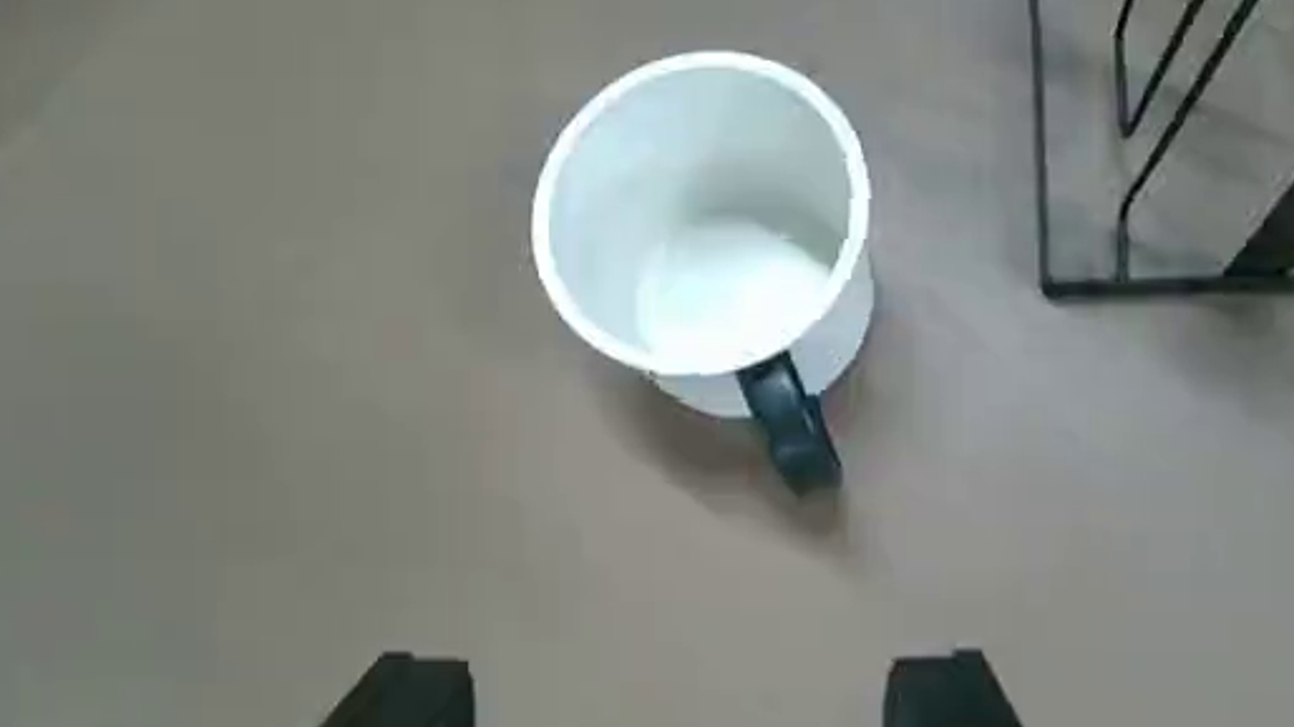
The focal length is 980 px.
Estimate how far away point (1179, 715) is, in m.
0.290
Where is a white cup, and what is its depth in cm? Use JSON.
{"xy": [703, 189], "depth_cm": 33.2}
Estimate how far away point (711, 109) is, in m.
0.292
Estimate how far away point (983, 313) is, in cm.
33.1
